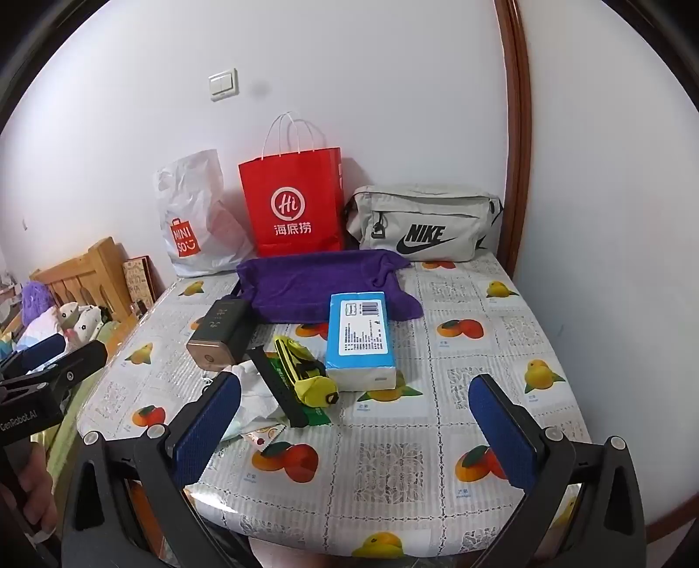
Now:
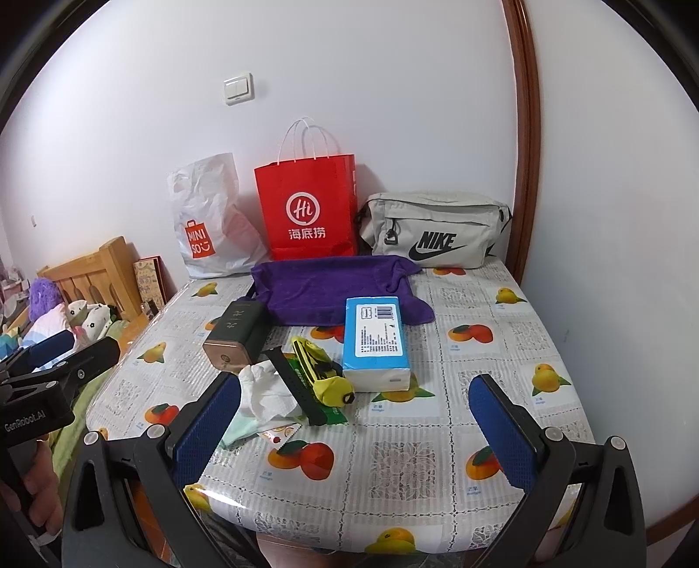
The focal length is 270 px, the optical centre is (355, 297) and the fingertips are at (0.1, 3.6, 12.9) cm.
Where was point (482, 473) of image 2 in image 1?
[473, 475]
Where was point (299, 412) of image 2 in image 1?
[281, 413]
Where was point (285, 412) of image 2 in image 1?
[266, 413]
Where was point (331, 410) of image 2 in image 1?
[314, 411]
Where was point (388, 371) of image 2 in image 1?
[373, 370]
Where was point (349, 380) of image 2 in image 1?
[332, 379]
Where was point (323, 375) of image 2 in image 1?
[304, 375]
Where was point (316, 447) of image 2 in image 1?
[300, 448]
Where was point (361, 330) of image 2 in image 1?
[346, 327]
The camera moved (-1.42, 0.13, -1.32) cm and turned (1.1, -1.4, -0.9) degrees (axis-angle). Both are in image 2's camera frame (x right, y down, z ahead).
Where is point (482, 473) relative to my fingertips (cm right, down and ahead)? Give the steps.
Match in image 1: (473, 475)
Lens distortion: too large to triangulate
Estimated depth ≈ 24.7 cm
Right of the camera ≈ 15.4 cm
Down from the camera ≈ 21.3 cm
From the fingertips = (right, down, depth) − fingertips = (15.4, 21.3, 24.7) − (0.1, 3.6, 12.9) = (15.3, 17.7, 11.8) cm
Would the fingertips close on that exact spot? no
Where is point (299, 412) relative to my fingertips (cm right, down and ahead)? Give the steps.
Match in image 1: (281, 413)
Lens distortion: too large to triangulate
Estimated depth ≈ 30.3 cm
Right of the camera ≈ -6.8 cm
Down from the camera ≈ 14.1 cm
From the fingertips = (right, down, depth) − fingertips = (-6.8, 14.1, 30.3) − (0.1, 3.6, 12.9) = (-6.9, 10.5, 17.4) cm
Would the fingertips close on that exact spot? no
